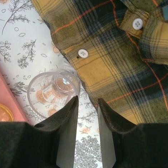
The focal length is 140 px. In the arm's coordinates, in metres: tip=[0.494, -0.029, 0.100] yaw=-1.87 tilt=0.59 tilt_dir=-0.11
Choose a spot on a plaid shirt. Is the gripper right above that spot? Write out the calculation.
Plaid shirt: pixel (135, 68)
Spot straight below the gripper: (91, 87)
Error right in the image ≈ 0.053 m
Error up in the image ≈ 0.028 m
Image right, in the arm's axes = (cos(yaw), sin(yaw)) = (cos(-1.87), sin(-1.87)) = (-0.295, -0.956)
Image up, in the arm's axes = (-sin(yaw), cos(yaw)) = (0.956, -0.295)
Move = error right * image right + error up * image up = 0.053 * (-0.295, -0.956) + 0.028 * (0.956, -0.295) = (0.011, -0.059) m
Goal = tip + move = (0.494, -0.029) + (0.011, -0.059) = (0.505, -0.088) m
Distance to move = sqrt(0.011^2 + (-0.059)^2) = 0.060 m
Lined up (within 0.02 m)? 0.060 >= 0.02, so no
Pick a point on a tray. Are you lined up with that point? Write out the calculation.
Tray: pixel (3, 86)
Spot straight below the gripper: (91, 87)
Error right in the image ≈ -0.160 m
Error up in the image ≈ -0.018 m
Image right, in the arm's axes = (cos(yaw), sin(yaw)) = (cos(-1.87), sin(-1.87)) = (-0.295, -0.956)
Image up, in the arm's axes = (-sin(yaw), cos(yaw)) = (0.956, -0.295)
Move = error right * image right + error up * image up = -0.160 * (-0.295, -0.956) + (-0.018) * (0.956, -0.295) = (0.030, 0.158) m
Goal = tip + move = (0.494, -0.029) + (0.030, 0.158) = (0.524, 0.129) m
Distance to move = sqrt(0.030^2 + 0.158^2) = 0.161 m
Lined up (within 0.02 m)? 0.161 >= 0.02, so no
